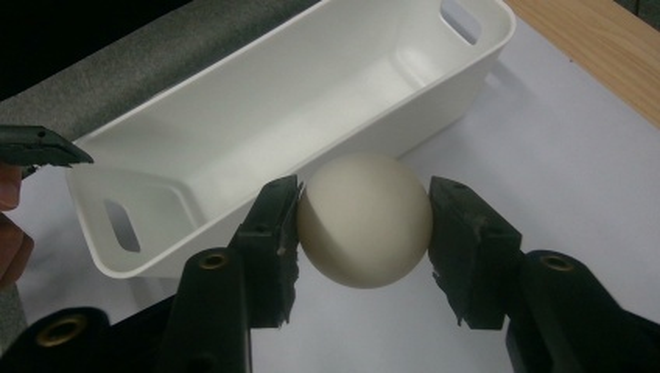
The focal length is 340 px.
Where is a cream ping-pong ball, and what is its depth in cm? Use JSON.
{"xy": [365, 215], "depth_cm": 8.8}
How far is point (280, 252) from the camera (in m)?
0.08
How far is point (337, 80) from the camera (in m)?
0.30
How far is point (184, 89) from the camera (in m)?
0.22
